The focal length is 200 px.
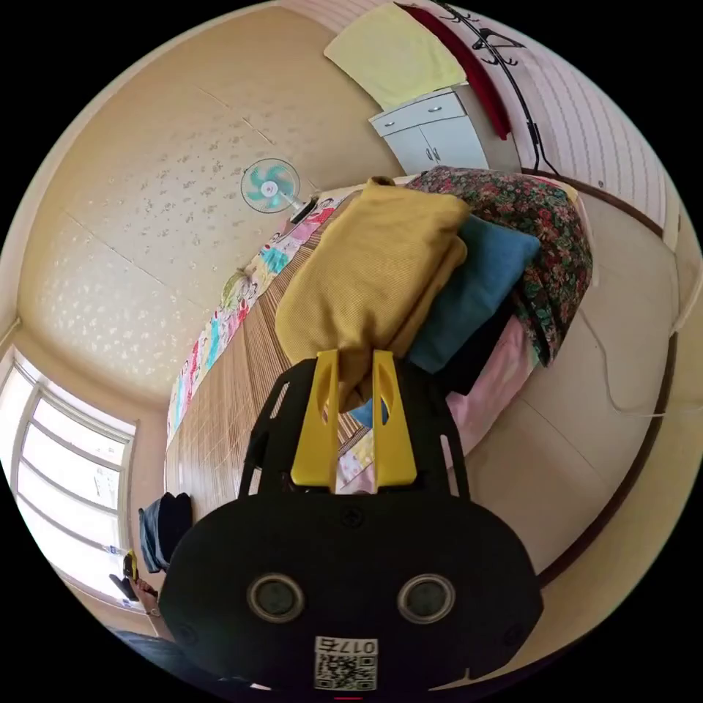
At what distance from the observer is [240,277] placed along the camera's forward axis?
1.246 metres

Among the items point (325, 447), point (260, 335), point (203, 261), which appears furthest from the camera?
point (203, 261)

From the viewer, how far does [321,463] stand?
2.49 inches

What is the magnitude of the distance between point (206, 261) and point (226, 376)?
118.6 centimetres

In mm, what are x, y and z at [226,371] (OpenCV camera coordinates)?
(-541, 60, 795)

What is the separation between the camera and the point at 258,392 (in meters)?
0.545

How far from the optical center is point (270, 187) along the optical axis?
101.8 cm

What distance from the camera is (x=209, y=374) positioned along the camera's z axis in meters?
0.948

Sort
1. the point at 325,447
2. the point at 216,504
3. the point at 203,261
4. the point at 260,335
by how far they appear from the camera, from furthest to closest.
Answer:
the point at 203,261
the point at 260,335
the point at 216,504
the point at 325,447

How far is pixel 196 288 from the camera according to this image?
4.481 ft

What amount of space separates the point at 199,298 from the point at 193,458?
1.334 metres

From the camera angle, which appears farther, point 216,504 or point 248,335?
point 248,335

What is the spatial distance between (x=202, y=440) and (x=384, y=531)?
97.7 cm

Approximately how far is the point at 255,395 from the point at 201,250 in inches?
58.43

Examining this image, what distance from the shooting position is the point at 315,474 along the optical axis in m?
0.060

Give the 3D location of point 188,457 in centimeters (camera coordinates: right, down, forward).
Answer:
(-81.4, 50.0, 75.8)

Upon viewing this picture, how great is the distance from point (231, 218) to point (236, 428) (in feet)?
5.150

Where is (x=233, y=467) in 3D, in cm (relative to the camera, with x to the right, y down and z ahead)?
(-34.1, 31.9, 48.5)

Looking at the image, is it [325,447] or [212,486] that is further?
[212,486]

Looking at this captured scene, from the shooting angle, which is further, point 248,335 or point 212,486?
point 248,335

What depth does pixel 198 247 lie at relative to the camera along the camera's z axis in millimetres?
1203

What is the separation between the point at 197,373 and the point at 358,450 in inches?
53.68

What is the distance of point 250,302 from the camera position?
0.986 m
